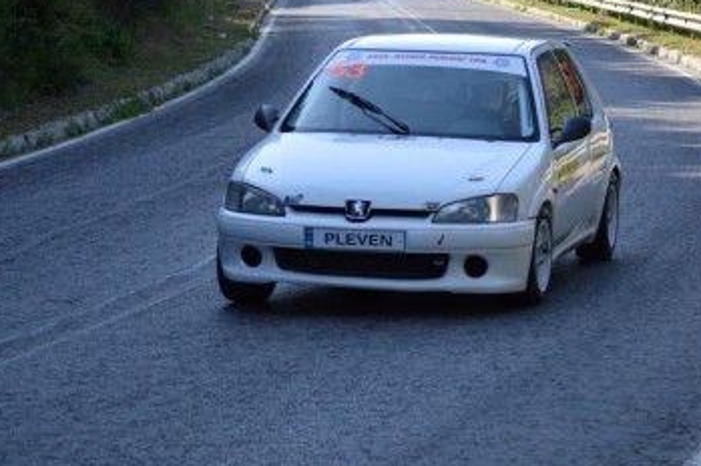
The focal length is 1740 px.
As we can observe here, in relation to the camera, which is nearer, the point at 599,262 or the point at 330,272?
the point at 330,272

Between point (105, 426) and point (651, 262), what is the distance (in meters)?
5.71

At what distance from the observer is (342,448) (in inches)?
277

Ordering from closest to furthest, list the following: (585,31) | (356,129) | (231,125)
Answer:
(356,129) → (231,125) → (585,31)

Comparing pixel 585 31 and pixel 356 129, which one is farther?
pixel 585 31

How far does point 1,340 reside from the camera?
923cm

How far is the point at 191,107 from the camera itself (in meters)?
24.6

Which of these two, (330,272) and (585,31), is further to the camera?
(585,31)

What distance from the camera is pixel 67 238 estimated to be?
13050mm

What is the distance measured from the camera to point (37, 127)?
20.3 metres

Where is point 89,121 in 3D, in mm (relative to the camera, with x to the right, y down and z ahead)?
(-3265, -1394, 21702)

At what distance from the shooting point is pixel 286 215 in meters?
9.89

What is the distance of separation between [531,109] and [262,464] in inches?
187

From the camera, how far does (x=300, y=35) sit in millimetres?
43428

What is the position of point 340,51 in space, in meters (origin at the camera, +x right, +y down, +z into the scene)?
(-0.07, -1.21, 11.60)

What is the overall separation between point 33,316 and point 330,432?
3.17m

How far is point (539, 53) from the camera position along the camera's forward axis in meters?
11.7

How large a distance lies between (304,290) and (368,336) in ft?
5.21

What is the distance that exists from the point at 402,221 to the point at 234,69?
22963mm

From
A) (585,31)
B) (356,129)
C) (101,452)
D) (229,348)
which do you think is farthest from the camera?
(585,31)

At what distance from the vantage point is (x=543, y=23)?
49664 mm

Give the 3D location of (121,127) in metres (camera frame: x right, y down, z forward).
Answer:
(-2.86, -1.32, 21.68)

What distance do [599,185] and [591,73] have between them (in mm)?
19480
